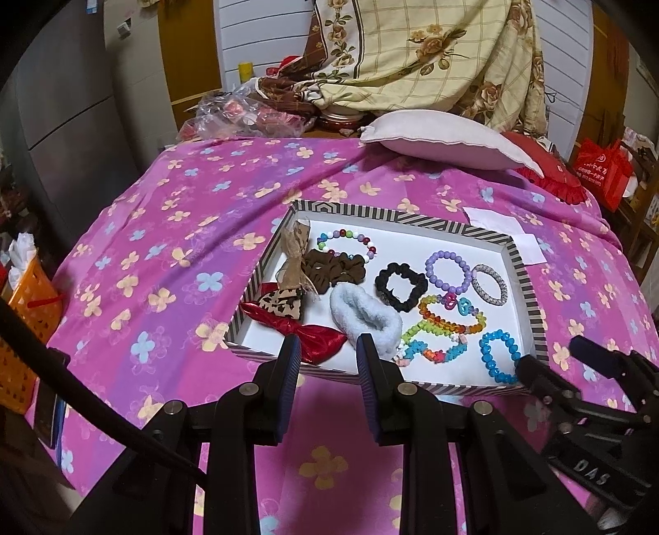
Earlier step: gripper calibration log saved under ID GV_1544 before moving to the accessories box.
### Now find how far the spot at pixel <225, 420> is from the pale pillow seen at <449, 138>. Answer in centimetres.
52.9

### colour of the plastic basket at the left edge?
orange

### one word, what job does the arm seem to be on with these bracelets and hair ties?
sorting

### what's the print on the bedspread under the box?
small flowers

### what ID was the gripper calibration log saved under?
The calibration log was saved under GV_1544.

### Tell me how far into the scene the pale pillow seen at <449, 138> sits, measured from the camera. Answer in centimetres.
39.9

